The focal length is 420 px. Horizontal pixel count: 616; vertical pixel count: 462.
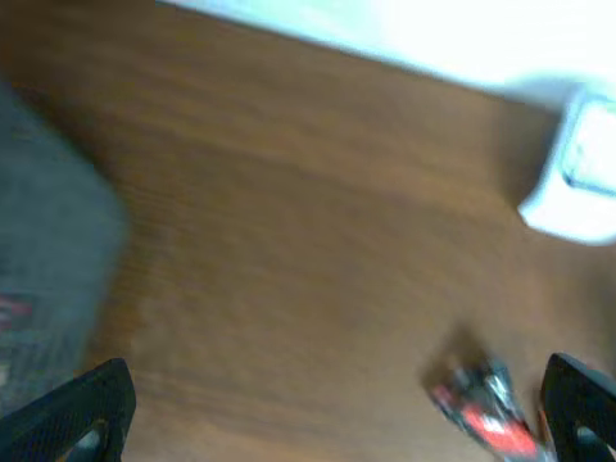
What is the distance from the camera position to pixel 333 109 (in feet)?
1.557

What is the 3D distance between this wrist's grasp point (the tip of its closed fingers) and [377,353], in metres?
0.346

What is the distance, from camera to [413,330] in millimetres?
425

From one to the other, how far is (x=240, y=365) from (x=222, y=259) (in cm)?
10.9

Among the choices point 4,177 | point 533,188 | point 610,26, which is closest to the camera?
point 4,177

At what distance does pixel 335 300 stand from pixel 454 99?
0.269m

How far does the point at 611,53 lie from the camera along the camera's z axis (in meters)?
0.371

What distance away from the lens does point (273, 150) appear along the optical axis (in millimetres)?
468

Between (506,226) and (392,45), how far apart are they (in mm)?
241

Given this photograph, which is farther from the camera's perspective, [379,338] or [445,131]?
[445,131]

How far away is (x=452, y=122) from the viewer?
46.6 centimetres

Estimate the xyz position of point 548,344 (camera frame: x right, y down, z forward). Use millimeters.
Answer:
(252, 119, 415)

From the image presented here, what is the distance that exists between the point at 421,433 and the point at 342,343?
11.8 cm

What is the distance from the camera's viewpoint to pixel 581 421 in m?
0.077

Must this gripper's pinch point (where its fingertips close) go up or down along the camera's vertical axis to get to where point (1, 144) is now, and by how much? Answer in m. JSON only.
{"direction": "up", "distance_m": 0.082}

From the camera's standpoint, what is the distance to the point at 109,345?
0.434 m

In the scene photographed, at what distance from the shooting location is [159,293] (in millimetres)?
442

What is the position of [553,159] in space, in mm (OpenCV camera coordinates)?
(236, -68, 380)

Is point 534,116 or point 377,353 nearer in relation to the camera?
point 377,353

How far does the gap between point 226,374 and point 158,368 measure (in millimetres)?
68

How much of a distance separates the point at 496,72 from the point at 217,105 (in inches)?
12.43

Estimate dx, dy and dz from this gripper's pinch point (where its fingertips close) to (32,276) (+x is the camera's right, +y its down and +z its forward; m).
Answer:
(-0.194, -0.003, 0.204)

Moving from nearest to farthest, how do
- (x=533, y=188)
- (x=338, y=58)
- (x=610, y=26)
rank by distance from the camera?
1. (x=610, y=26)
2. (x=533, y=188)
3. (x=338, y=58)

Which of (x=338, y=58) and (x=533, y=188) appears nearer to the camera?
(x=533, y=188)

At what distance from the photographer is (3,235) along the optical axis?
0.257m

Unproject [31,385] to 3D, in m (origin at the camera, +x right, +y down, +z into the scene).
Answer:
(-0.208, 0.117, 0.329)

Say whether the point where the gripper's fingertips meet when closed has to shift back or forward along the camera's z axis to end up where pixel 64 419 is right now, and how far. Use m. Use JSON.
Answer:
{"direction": "back", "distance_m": 0.019}
